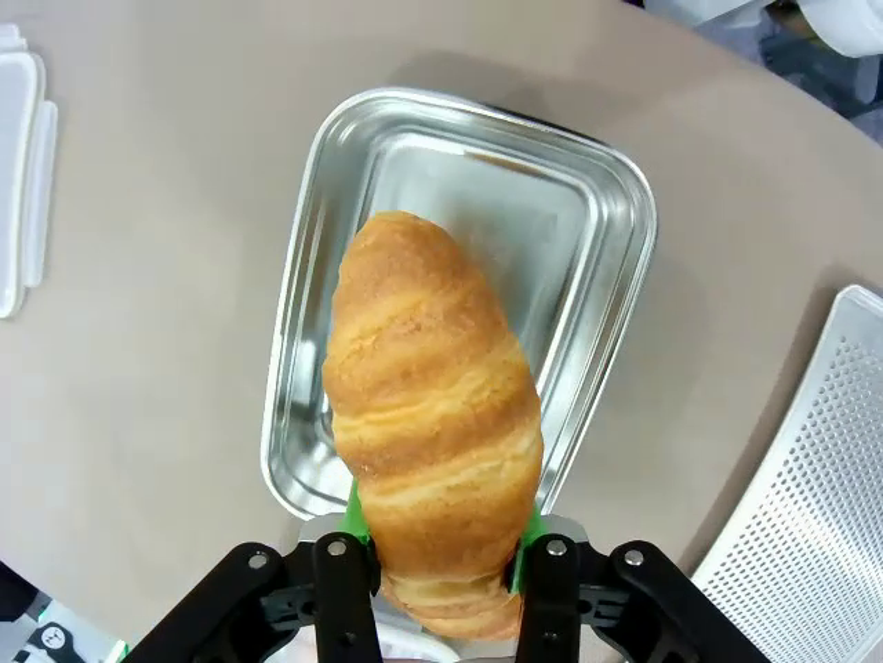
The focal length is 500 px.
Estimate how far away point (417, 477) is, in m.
0.103
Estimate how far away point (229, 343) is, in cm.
25.2
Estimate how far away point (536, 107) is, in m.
0.203
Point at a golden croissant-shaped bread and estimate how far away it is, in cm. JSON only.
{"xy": [431, 387], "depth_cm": 10.3}
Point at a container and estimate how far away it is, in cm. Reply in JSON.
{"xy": [547, 206], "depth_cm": 21.1}
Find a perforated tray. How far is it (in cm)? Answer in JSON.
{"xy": [792, 569], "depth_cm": 27.0}
